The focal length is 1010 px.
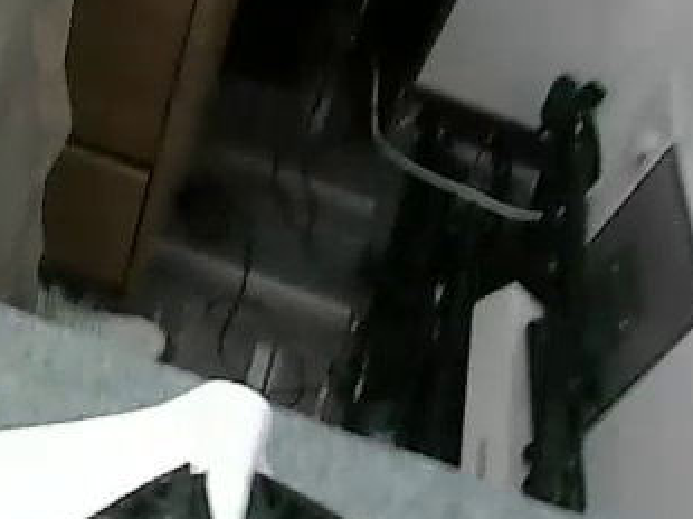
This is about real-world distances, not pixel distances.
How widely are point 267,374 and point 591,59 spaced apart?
1.750ft

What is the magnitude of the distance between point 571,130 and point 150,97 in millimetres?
512

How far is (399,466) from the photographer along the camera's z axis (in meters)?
0.38

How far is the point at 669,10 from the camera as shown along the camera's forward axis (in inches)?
45.56

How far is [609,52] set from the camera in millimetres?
1221

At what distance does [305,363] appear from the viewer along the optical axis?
1111 millimetres

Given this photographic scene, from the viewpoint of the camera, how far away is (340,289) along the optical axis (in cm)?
118.5

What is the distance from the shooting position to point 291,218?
1.23m

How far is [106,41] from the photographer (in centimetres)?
90.6

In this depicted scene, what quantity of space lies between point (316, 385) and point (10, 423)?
763 millimetres

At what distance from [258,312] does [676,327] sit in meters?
0.45

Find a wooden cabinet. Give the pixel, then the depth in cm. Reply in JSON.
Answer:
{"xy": [166, 19], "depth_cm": 88.6}

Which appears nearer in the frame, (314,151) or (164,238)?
(164,238)

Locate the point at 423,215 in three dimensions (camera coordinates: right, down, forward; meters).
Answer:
(0.089, -0.050, 1.193)

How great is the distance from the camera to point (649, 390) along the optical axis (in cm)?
91.9

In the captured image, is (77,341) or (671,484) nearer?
(77,341)

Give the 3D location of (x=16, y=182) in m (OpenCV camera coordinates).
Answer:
(-0.260, -0.061, 0.791)

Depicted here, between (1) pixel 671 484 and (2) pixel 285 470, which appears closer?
(2) pixel 285 470
